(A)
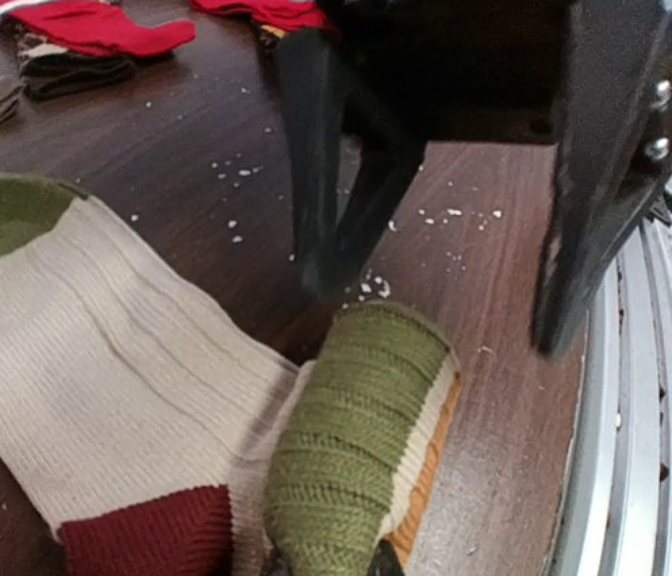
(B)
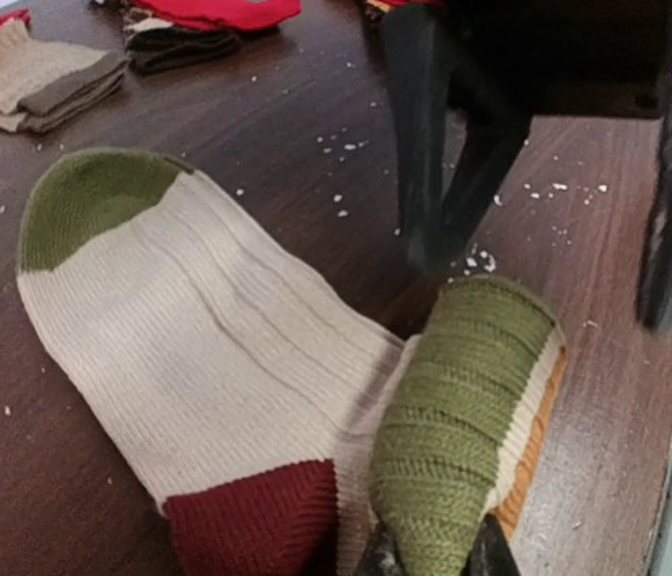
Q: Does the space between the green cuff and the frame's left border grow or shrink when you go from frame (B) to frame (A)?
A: shrink
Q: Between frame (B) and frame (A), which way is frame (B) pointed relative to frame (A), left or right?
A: left
